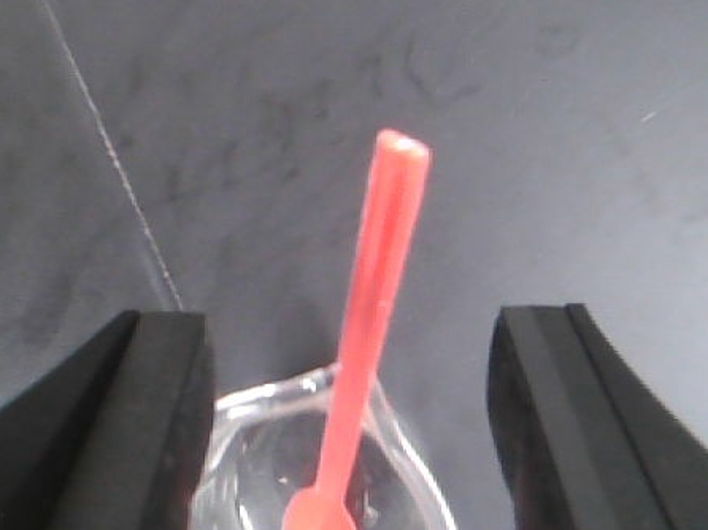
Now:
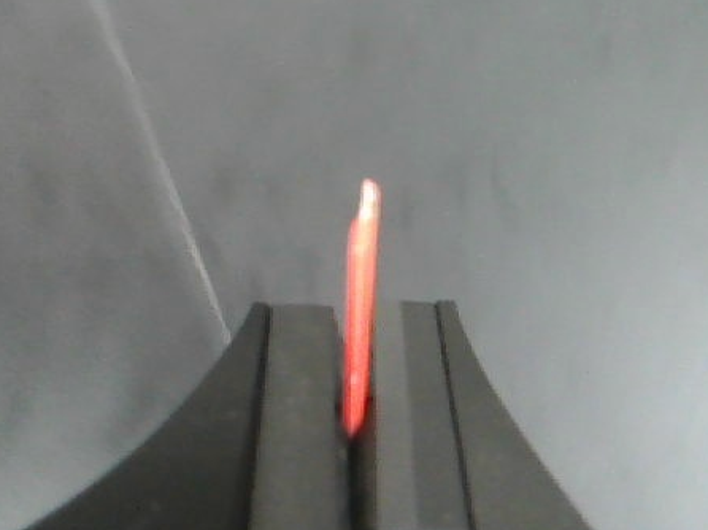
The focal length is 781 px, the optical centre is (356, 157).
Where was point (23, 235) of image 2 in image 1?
out of view
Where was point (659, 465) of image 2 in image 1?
hidden
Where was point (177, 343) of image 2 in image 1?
[95, 238]
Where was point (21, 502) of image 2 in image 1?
out of view
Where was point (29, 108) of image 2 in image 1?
out of view
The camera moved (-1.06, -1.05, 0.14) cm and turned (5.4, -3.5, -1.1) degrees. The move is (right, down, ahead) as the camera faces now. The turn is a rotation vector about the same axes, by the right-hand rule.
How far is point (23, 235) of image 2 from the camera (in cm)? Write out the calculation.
In image 1: out of view, so can't triangulate
Depth by eye: about 25.2 cm
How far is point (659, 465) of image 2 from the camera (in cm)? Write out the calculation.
In image 1: hidden, so can't triangulate
Depth by eye: about 20.7 cm
